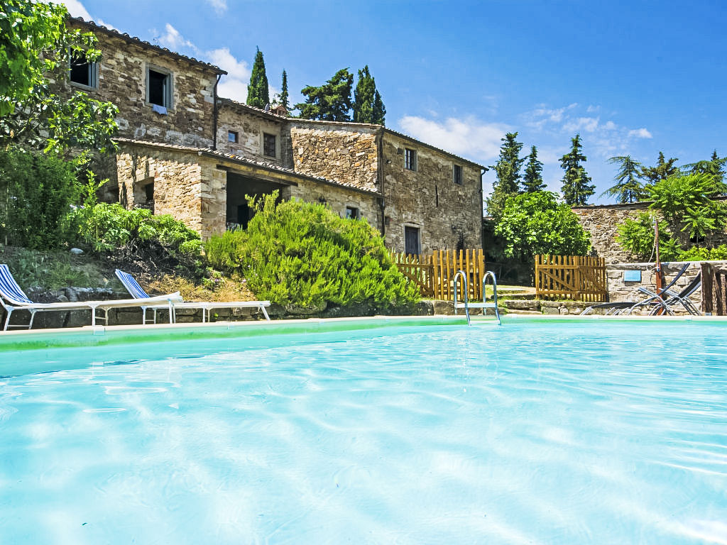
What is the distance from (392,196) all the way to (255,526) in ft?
53.5

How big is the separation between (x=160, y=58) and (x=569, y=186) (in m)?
24.4

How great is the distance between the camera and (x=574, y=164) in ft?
94.8

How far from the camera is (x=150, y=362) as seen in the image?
4.28 meters

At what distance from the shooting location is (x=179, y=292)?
788 cm

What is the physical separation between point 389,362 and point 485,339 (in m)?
2.26

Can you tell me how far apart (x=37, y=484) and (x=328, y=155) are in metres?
16.7

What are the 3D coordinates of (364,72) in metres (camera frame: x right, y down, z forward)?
(0.07, -12.58, 28.38)

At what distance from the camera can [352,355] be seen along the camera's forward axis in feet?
15.8

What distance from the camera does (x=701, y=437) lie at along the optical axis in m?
2.11

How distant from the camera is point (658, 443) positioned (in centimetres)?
204

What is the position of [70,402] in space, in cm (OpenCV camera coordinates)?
(-180, 80, 278)

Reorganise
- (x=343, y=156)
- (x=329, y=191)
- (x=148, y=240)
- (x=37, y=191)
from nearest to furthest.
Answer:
(x=37, y=191) < (x=148, y=240) < (x=329, y=191) < (x=343, y=156)

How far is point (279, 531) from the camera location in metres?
1.31

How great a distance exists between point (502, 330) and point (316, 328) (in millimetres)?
3088

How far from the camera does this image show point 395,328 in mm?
7082

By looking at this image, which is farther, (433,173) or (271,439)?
(433,173)

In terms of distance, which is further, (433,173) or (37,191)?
(433,173)

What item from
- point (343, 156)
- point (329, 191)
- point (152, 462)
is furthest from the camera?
point (343, 156)

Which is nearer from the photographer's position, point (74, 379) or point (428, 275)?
point (74, 379)

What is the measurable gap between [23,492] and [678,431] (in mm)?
2787

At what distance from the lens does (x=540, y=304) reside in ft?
37.3

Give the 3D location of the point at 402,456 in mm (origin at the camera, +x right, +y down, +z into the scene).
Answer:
(163, 777, 1908)
